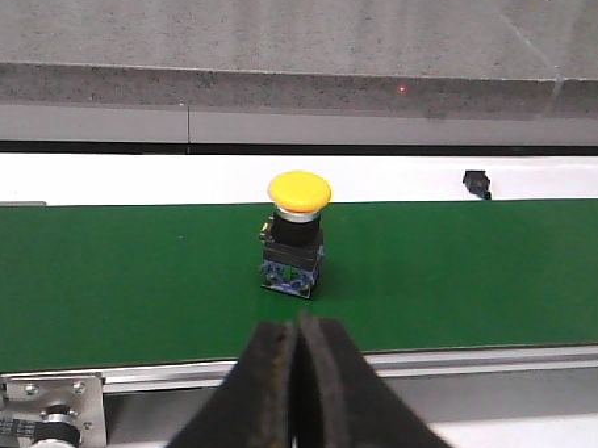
The spot at pixel column 7, row 308 lies at roughly 38.4 centimeters from the camera.
The segment joining the spot at pixel column 464, row 202 and the spot at pixel column 597, row 178 has a length of 25.3 centimeters.
Comparing how far the spot at pixel column 464, row 202 and the spot at pixel column 291, row 280 are from the camera, the farther is the spot at pixel column 464, row 202.
In this photo, of the spot at pixel column 597, row 178 and the spot at pixel column 281, row 442, the more distant one is the spot at pixel column 597, row 178.
The z-distance from the camera to the spot at pixel column 295, row 423 is 11.0 centimeters.
The camera depth at the spot at pixel column 376, row 34 is 70.7 centimeters.
The 3D distance between the spot at pixel column 376, row 34 and the spot at pixel column 291, row 280 comes to 39.9 centimeters.
